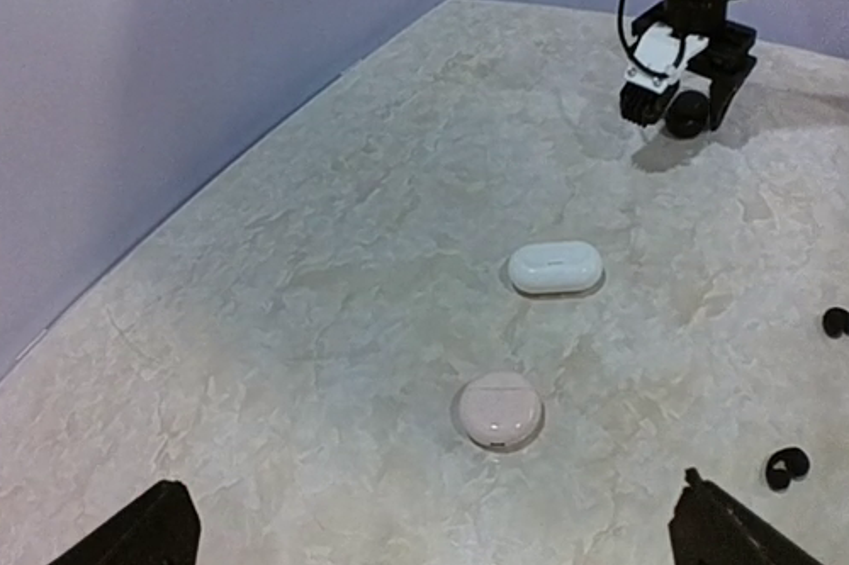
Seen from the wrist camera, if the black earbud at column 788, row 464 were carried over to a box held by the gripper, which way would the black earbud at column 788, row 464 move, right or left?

left

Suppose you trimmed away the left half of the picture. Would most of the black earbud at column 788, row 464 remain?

yes

